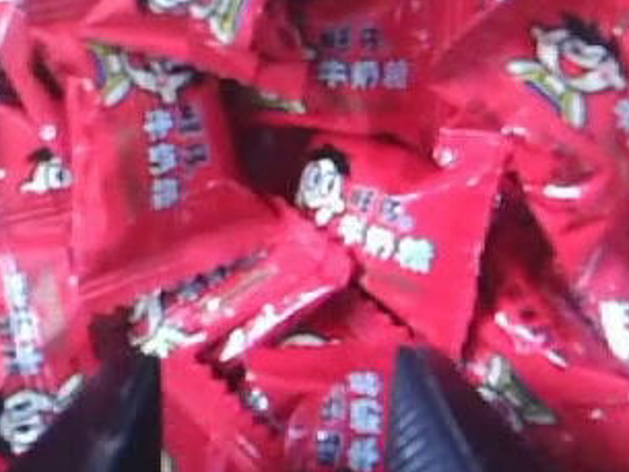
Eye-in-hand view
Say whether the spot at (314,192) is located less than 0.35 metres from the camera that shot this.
Yep.

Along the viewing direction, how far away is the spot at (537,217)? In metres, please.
0.128 metres.

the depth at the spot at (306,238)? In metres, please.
0.144 metres.

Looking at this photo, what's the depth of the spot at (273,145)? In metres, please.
0.148 metres.

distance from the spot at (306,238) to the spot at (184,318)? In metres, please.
0.021 metres.

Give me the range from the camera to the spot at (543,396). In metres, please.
0.132 metres.

